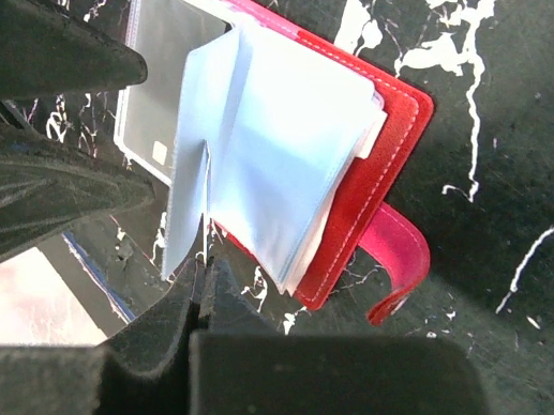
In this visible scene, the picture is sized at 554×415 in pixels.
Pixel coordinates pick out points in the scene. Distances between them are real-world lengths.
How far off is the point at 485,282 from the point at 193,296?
0.11 metres

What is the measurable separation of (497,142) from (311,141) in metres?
0.06

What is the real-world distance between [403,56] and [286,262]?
9.1 cm

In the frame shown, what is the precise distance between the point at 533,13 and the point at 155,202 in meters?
0.21

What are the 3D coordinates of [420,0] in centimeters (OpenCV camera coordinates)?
(4.4, -6.5, 15.0)

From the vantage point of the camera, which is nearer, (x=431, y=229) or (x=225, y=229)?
(x=431, y=229)

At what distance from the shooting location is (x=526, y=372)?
6.34 inches

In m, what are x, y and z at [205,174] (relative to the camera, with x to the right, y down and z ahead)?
(-0.031, -0.014, 0.198)

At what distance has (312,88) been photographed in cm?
16.9

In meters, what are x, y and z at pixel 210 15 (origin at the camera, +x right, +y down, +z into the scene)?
(-0.027, -0.079, 0.188)

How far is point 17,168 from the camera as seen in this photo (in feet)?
0.42

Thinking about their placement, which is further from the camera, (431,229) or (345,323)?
(345,323)

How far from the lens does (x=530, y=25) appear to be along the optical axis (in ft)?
0.44

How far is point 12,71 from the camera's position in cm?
17.6

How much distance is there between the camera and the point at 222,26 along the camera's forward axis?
7.36 inches

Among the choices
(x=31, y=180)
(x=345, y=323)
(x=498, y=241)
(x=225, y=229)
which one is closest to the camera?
(x=31, y=180)

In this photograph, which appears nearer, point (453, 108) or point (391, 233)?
point (453, 108)

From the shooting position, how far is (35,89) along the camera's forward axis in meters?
0.18

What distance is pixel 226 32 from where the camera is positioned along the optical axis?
0.18 m

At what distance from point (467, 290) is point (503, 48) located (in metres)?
0.08

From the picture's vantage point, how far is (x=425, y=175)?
164mm

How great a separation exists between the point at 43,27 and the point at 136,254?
0.17 m

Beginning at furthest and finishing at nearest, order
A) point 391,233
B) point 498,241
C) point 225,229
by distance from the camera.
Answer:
point 225,229 > point 391,233 > point 498,241
